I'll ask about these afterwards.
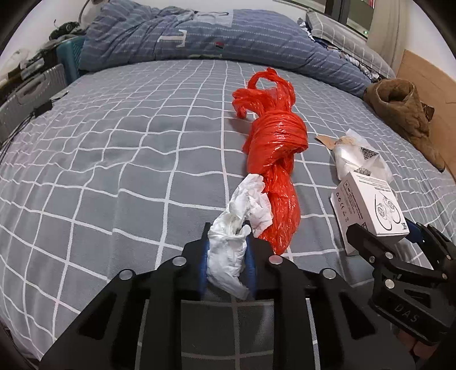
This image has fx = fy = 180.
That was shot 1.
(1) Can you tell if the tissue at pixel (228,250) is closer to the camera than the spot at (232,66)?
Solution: yep
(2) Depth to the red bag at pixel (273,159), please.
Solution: Approximately 13.2 centimetres.
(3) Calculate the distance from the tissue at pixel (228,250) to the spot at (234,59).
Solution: It's about 79.0 centimetres.
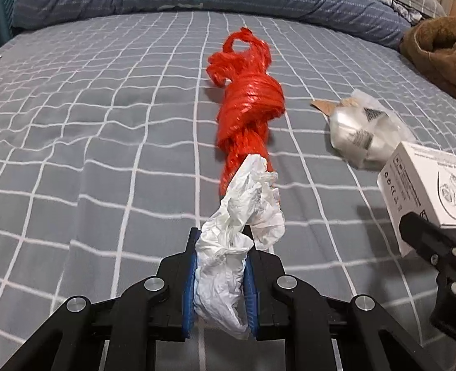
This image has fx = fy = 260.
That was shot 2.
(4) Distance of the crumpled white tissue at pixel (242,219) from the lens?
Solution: 10.3 centimetres or so.
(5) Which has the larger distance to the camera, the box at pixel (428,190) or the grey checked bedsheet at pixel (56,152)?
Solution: The grey checked bedsheet, I'd say.
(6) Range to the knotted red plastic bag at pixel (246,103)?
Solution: I'd estimate 19.1 centimetres.
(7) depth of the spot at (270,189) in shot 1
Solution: Depth: 13.1 centimetres.
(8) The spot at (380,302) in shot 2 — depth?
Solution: About 13.5 centimetres from the camera.
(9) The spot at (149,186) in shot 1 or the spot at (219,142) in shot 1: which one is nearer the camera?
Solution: Pretty sure it's the spot at (149,186) in shot 1.
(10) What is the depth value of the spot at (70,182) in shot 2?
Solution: Looks like 17.4 centimetres.
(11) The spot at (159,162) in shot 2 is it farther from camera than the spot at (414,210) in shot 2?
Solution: yep
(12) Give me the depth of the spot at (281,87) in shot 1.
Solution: The spot at (281,87) in shot 1 sits about 15.3 centimetres away.
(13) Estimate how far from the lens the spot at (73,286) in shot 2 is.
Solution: It's about 12.1 centimetres away.
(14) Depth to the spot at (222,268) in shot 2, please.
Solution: About 9.5 centimetres from the camera.
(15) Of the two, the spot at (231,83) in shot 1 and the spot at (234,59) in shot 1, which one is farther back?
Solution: The spot at (234,59) in shot 1 is further.
